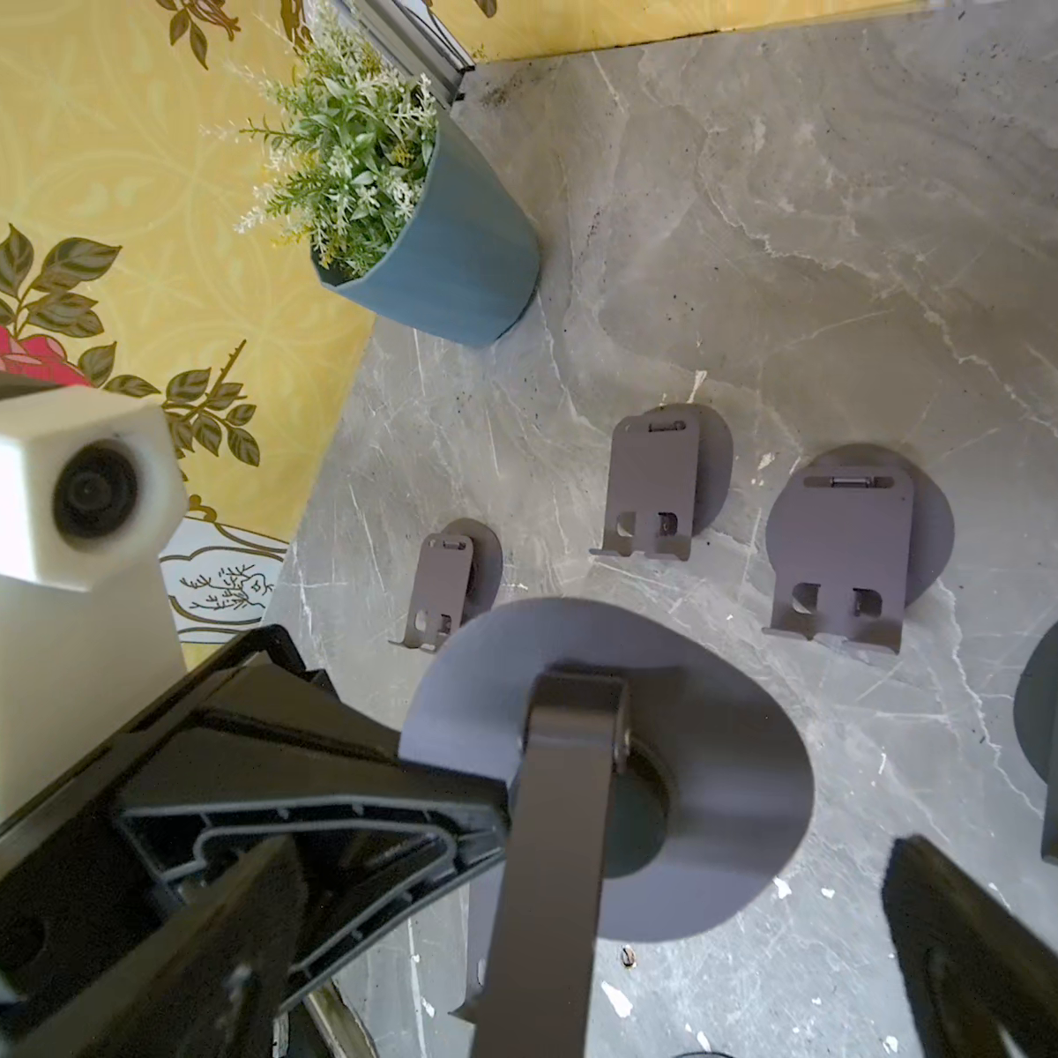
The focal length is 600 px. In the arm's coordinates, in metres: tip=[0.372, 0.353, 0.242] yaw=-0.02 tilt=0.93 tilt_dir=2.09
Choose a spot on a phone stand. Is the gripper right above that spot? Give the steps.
Phone stand: pixel (726, 732)
Where the gripper would land: (585, 872)
Gap right in the picture: about 0.016 m
Gap up in the picture: about 0.020 m
Picture right, in the arm's axes = (cos(yaw), sin(yaw)) = (cos(-0.02), sin(-0.02)) = (1.000, -0.020)
Picture up, in the arm's axes = (-sin(yaw), cos(yaw)) = (0.020, 1.000)
Move = gap right * picture right + gap up * picture up = 0.016 * (1.000, -0.020) + 0.020 * (0.020, 1.000) = (0.016, 0.020) m
Goal = tip + move = (0.372, 0.353) + (0.016, 0.020) = (0.388, 0.373) m
Distance to move = sqrt(0.016^2 + 0.020^2) = 0.026 m
Lined up (within 0.02 m)? 0.026 >= 0.02, so no
